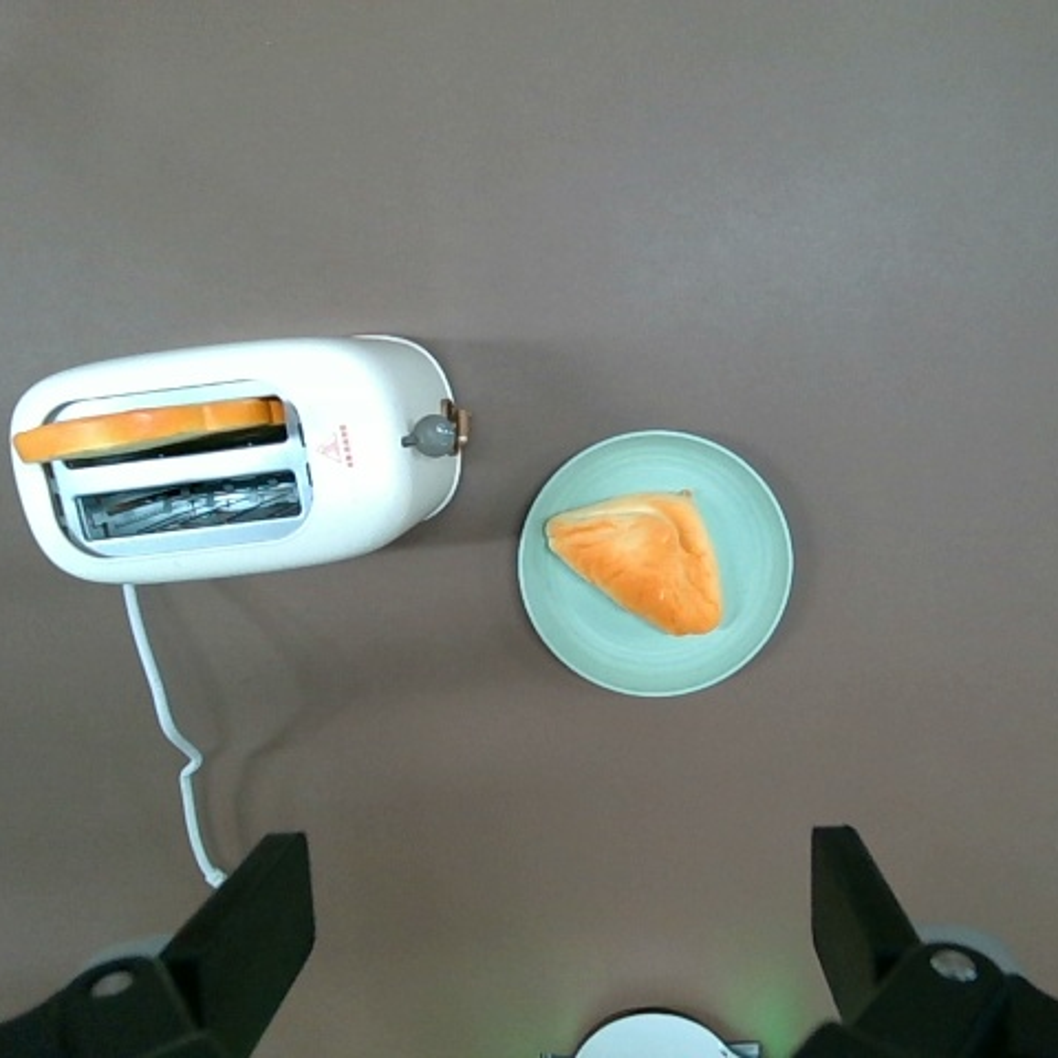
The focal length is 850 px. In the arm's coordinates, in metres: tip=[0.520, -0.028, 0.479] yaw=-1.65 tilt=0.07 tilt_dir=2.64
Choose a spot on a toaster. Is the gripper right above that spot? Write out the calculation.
Toaster: pixel (247, 457)
Going straight down, the gripper lands at: (631, 477)
Gap right in the image ~ -0.209 m
Gap up in the image ~ 0.036 m
Image right, in the arm's axes = (cos(yaw), sin(yaw)) = (cos(-1.65), sin(-1.65)) = (-0.079, -0.997)
Image up, in the arm's axes = (-sin(yaw), cos(yaw)) = (0.997, -0.079)
Move = gap right * image right + gap up * image up = -0.209 * (-0.079, -0.997) + 0.036 * (0.997, -0.079) = (0.052, 0.206) m
Target = tip + move = (0.520, -0.028) + (0.052, 0.206) = (0.572, 0.178) m
Distance to move = sqrt(0.052**2 + 0.206**2) = 0.212 m
Lined up (within 0.02 m)? 0.212 >= 0.02, so no
